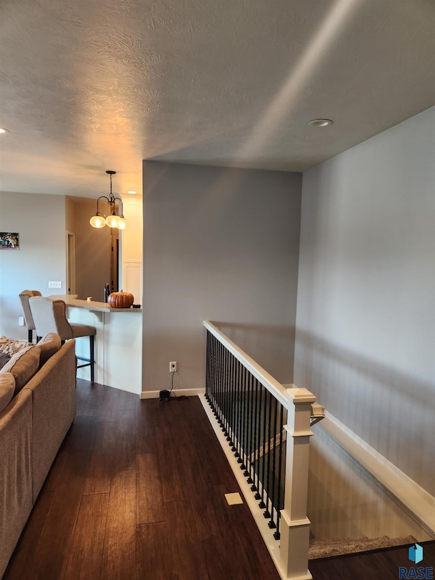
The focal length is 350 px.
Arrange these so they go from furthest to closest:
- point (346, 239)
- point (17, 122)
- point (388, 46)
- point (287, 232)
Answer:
1. point (287, 232)
2. point (346, 239)
3. point (17, 122)
4. point (388, 46)

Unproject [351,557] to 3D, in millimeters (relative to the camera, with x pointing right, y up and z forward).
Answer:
(716, -1435, 1882)

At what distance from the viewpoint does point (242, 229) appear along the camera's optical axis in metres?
3.94

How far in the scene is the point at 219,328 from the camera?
3975mm

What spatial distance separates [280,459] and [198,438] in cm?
121

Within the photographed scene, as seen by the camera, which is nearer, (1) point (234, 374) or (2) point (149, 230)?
(1) point (234, 374)

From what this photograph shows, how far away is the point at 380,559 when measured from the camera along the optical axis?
189 centimetres

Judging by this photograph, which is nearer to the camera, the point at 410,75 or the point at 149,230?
the point at 410,75

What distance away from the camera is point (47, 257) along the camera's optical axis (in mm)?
5953

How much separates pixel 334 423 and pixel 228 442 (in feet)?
3.63

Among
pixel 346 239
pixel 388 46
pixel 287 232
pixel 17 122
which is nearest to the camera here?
pixel 388 46

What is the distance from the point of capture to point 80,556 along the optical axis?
1.79 metres

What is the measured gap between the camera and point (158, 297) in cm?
378

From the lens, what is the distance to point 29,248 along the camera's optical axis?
589 cm

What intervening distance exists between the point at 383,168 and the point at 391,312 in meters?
1.11

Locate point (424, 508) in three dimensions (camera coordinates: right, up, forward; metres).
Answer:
(1.32, -1.39, 2.24)

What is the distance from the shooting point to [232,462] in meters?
2.60

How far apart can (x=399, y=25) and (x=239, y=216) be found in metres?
2.49

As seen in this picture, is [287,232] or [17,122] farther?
[287,232]

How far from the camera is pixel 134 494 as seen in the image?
227cm

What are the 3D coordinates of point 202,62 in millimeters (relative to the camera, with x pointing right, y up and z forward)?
(-79, 1170, 1810)

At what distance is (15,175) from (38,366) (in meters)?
3.16

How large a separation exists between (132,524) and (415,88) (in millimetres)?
2993
